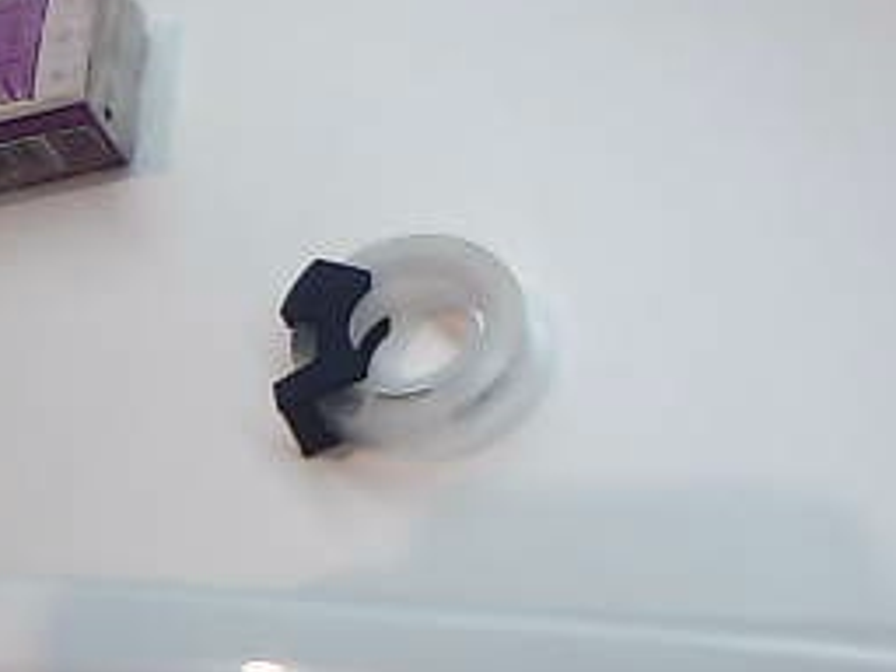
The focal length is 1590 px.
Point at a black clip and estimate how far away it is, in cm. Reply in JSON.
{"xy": [327, 292], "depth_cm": 33.2}
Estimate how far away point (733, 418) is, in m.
0.30
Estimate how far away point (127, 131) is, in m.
0.40
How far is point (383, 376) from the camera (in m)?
0.33
